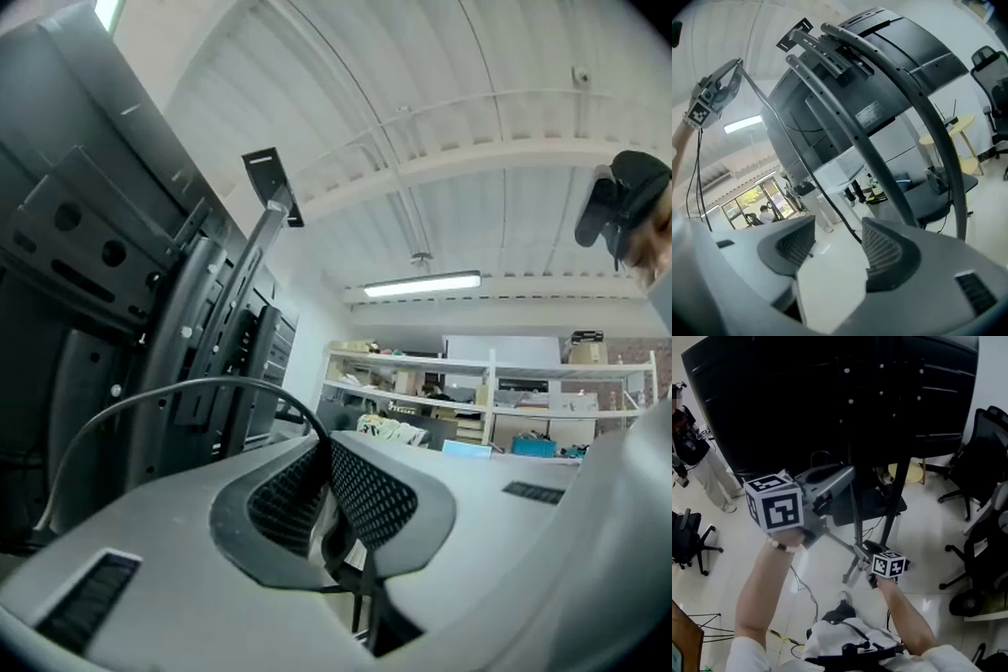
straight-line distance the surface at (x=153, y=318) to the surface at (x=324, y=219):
2.14 m
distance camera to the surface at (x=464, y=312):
2.70 m
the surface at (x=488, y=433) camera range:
1.52 m
